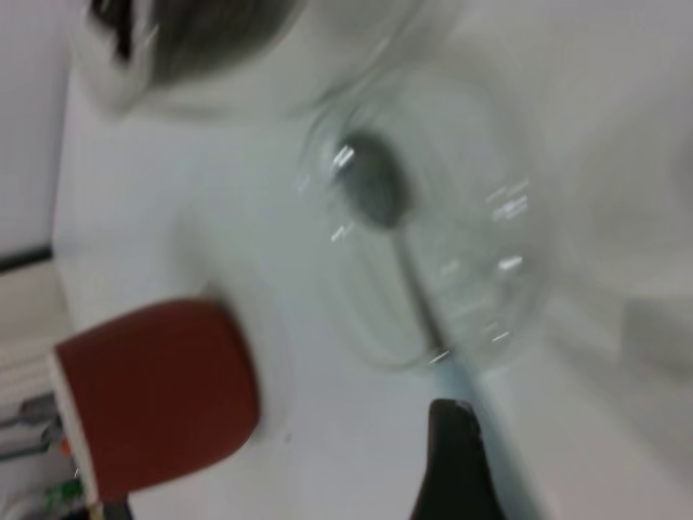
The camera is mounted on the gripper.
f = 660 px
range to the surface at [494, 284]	0.178 m
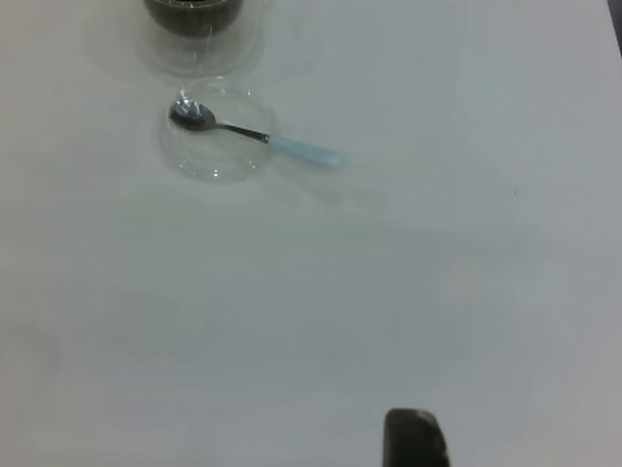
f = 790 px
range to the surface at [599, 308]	0.521 m
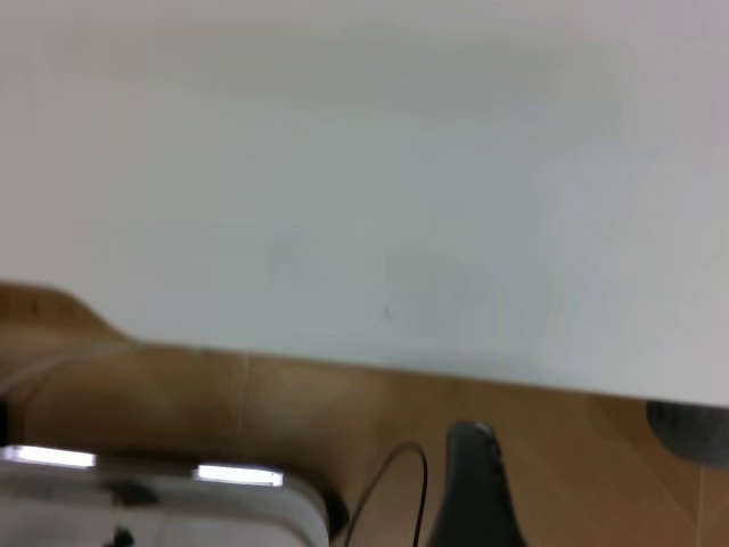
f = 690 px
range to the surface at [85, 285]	0.413 m
